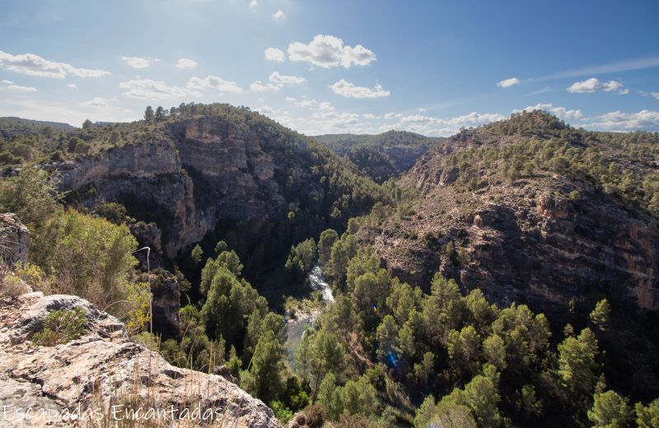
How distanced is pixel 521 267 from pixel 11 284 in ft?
188

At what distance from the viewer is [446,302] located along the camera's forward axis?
47.4 meters

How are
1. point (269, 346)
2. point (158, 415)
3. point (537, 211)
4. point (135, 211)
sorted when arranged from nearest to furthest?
point (158, 415) < point (269, 346) < point (537, 211) < point (135, 211)

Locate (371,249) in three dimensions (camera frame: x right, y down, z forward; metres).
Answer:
(9.07, 7.81, 68.44)

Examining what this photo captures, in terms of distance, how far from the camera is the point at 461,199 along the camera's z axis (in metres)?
64.7

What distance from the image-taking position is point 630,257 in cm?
4475

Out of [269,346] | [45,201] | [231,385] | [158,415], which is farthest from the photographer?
[269,346]

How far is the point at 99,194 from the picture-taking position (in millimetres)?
55281

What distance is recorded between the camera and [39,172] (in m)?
21.0

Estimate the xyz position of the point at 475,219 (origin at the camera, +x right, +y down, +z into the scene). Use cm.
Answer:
(2634, 96, 5656)

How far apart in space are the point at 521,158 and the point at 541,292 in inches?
1160

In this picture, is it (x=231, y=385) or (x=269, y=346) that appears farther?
(x=269, y=346)

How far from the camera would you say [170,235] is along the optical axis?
6688cm

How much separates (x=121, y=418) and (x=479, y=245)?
187ft

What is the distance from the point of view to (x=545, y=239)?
49.3 m

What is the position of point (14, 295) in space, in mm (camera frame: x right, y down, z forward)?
(-6244, 1624, 6223)

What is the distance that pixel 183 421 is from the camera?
11.5 ft

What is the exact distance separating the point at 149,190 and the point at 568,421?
77.5 m

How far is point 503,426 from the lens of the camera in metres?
33.4

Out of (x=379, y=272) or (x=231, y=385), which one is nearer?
(x=231, y=385)

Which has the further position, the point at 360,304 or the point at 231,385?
the point at 360,304

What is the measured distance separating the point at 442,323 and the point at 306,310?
26657mm

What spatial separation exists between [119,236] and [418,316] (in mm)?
38682
